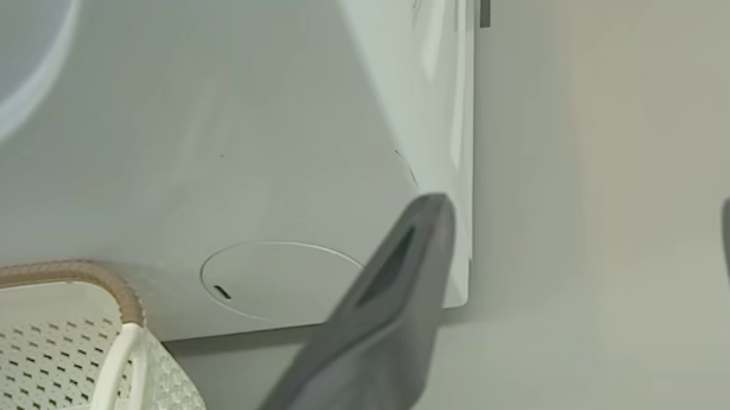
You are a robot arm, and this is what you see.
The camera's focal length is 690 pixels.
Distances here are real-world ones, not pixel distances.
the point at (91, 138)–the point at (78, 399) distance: 10.1 inches.
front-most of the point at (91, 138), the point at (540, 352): The point at (91, 138).
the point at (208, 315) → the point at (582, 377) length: 10.3 inches.
